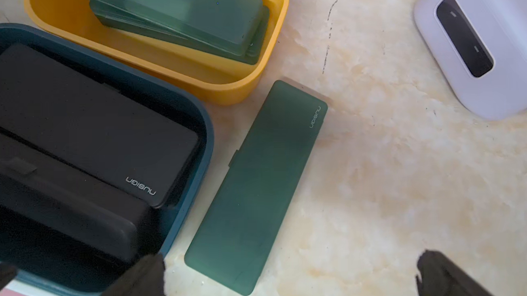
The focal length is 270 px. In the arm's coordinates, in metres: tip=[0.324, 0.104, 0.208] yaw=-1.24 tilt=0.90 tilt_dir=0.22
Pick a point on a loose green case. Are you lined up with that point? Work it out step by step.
Loose green case: at (255, 185)
Spot straight below the gripper: (263, 263)
Error right in the image ≈ -0.011 m
Error up in the image ≈ 0.067 m
Image right, in the arm's axes = (cos(yaw), sin(yaw)) = (cos(-1.24), sin(-1.24)) = (0.325, -0.946)
Image up, in the arm's axes = (-sin(yaw), cos(yaw)) = (0.946, 0.325)
Move = error right × image right + error up × image up = -0.011 × (0.325, -0.946) + 0.067 × (0.946, 0.325) = (0.060, 0.032) m
New position = tip + move = (0.324, 0.104) + (0.060, 0.032) = (0.384, 0.136) m
Length of the move = √(0.060² + 0.032²) = 0.068 m
Lined up (within 0.02 m)? 0.068 ≥ 0.02, so no
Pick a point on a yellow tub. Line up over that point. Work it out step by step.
Yellow tub: at (225, 89)
Spot straight below the gripper: (263, 263)
Error right in the image ≈ -0.045 m
Error up in the image ≈ 0.143 m
Image right, in the arm's axes = (cos(yaw), sin(yaw)) = (cos(-1.24), sin(-1.24)) = (0.325, -0.946)
Image up, in the arm's axes = (-sin(yaw), cos(yaw)) = (0.946, 0.325)
Move = error right × image right + error up × image up = -0.045 × (0.325, -0.946) + 0.143 × (0.946, 0.325) = (0.121, 0.089) m
New position = tip + move = (0.324, 0.104) + (0.121, 0.089) = (0.445, 0.193) m
Length of the move = √(0.121² + 0.089²) = 0.150 m
Lined up before the move (within 0.02 m)? 0.150 ≥ 0.02, so no
